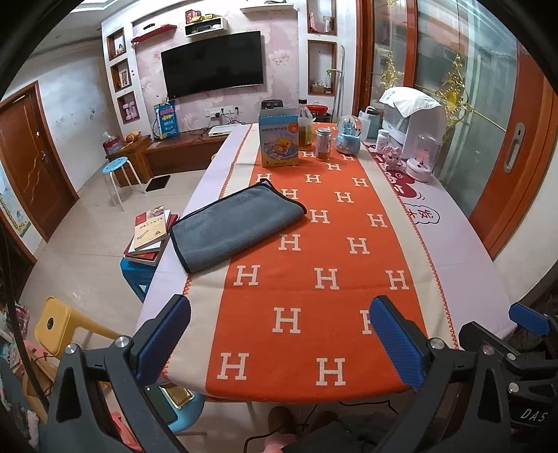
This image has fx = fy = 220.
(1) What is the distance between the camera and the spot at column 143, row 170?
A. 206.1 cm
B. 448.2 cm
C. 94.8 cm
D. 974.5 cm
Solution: A
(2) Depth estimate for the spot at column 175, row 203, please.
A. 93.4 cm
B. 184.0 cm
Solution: B
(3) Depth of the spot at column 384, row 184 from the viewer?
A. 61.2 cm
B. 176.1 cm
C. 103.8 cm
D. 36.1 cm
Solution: A
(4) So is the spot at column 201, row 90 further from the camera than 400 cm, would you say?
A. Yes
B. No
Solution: B
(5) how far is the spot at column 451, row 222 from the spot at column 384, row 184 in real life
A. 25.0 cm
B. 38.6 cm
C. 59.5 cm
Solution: A
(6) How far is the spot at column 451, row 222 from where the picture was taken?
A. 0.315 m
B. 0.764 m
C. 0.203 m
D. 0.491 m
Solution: D
